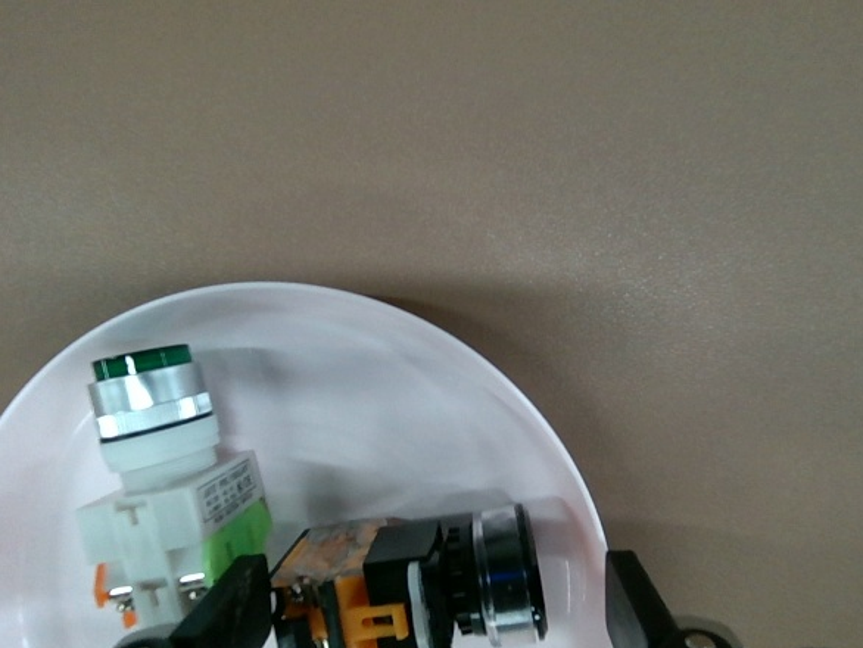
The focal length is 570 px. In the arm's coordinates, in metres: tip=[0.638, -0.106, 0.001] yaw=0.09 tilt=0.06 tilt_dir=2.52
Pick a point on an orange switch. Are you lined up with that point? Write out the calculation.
Orange switch: pixel (405, 597)
Where the gripper would land: (437, 563)
Gap right in the image ~ -0.005 m
Gap up in the image ~ 0.002 m
Image right, in the arm's axes = (cos(yaw), sin(yaw)) = (cos(0.09), sin(0.09)) = (0.996, 0.090)
Image up, in the arm's axes = (-sin(yaw), cos(yaw)) = (-0.090, 0.996)
Move = gap right * image right + gap up * image up = -0.005 * (0.996, 0.090) + 0.002 * (-0.090, 0.996) = (-0.005, 0.002) m
Goal = tip + move = (0.638, -0.106) + (-0.005, 0.002) = (0.633, -0.104) m
Distance to move = sqrt((-0.005)**2 + 0.002**2) = 0.005 m
Lined up (within 0.02 m)? 0.005 < 0.02, so yes
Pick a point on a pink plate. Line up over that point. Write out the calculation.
Pink plate: pixel (368, 370)
Where the gripper would land: (437, 563)
Gap right in the image ~ -0.019 m
Gap up in the image ~ 0.056 m
Image right, in the arm's axes = (cos(yaw), sin(yaw)) = (cos(0.09), sin(0.09)) = (0.996, 0.090)
Image up, in the arm's axes = (-sin(yaw), cos(yaw)) = (-0.090, 0.996)
Move = gap right * image right + gap up * image up = -0.019 * (0.996, 0.090) + 0.056 * (-0.090, 0.996) = (-0.024, 0.054) m
Goal = tip + move = (0.638, -0.106) + (-0.024, 0.054) = (0.614, -0.052) m
Distance to move = sqrt((-0.024)**2 + 0.054**2) = 0.059 m
Lined up to begin with (within 0.02 m)? 0.059 >= 0.02, so no
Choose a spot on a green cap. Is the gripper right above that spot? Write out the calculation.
Green cap: pixel (143, 363)
Where the gripper would land: (437, 563)
Gap right in the image ~ -0.072 m
Gap up in the image ~ 0.061 m
Image right, in the arm's axes = (cos(yaw), sin(yaw)) = (cos(0.09), sin(0.09)) = (0.996, 0.090)
Image up, in the arm's axes = (-sin(yaw), cos(yaw)) = (-0.090, 0.996)
Move = gap right * image right + gap up * image up = -0.072 * (0.996, 0.090) + 0.061 * (-0.090, 0.996) = (-0.077, 0.054) m
Goal = tip + move = (0.638, -0.106) + (-0.077, 0.054) = (0.561, -0.052) m
Distance to move = sqrt((-0.077)**2 + 0.054**2) = 0.094 m
Lined up (within 0.02 m)? 0.094 >= 0.02, so no
